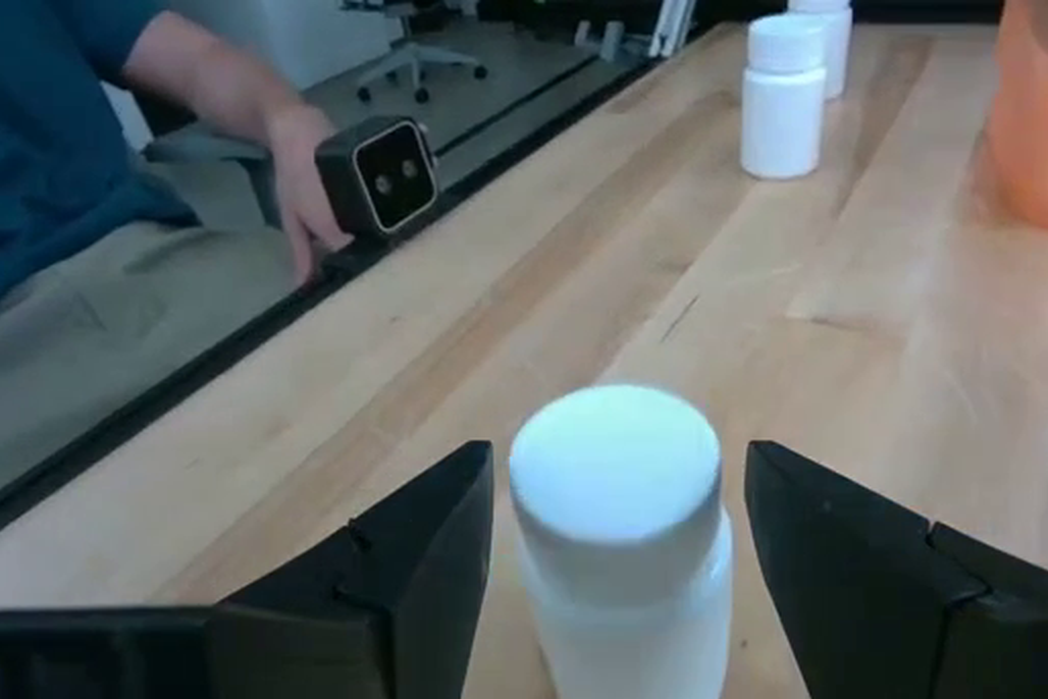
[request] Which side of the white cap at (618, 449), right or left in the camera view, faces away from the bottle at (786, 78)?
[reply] Left.
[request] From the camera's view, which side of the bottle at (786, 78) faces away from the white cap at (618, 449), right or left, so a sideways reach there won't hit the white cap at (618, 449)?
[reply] Right.
